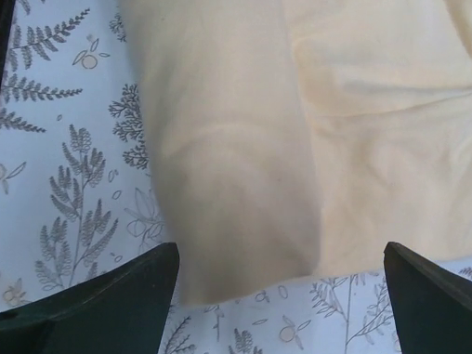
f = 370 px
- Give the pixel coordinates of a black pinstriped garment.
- Can't see any black pinstriped garment
